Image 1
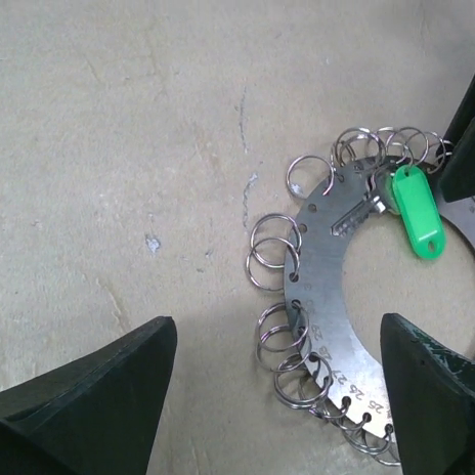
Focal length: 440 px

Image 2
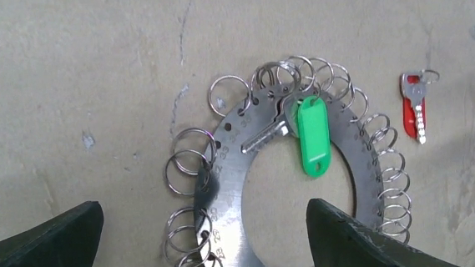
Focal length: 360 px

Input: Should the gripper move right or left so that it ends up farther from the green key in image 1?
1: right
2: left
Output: 2
